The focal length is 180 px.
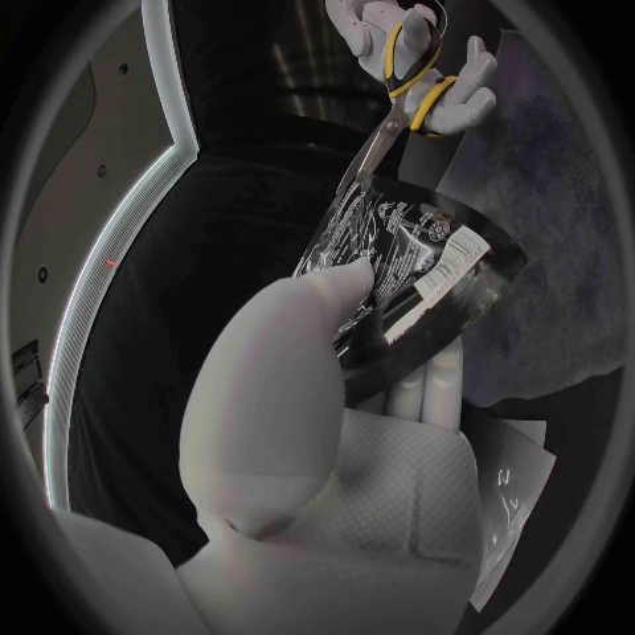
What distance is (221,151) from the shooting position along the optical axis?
113.8 centimetres

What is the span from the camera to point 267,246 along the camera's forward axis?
81.0 centimetres

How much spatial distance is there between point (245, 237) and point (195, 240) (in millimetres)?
322

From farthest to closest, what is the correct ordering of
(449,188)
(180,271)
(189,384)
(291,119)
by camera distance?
(291,119) > (180,271) > (189,384) > (449,188)

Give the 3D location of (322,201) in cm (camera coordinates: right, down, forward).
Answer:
(2.2, -52.0, 91.6)

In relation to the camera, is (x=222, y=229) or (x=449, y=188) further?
(x=222, y=229)

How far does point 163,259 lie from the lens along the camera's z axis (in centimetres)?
78.7

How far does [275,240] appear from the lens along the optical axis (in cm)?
82.3

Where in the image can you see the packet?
(404, 258)

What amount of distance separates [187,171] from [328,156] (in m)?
1.19

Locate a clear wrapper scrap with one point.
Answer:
(508, 508)

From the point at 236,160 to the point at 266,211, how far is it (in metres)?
0.63

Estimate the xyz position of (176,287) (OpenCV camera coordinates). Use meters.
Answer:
(-0.712, -0.124, 0.731)

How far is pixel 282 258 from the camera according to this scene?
790mm

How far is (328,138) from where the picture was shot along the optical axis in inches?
39.61

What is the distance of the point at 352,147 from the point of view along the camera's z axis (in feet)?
3.30

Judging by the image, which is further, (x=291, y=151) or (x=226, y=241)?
(x=291, y=151)

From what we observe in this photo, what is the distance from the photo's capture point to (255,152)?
108.8 centimetres

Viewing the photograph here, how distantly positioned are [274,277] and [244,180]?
0.70 metres
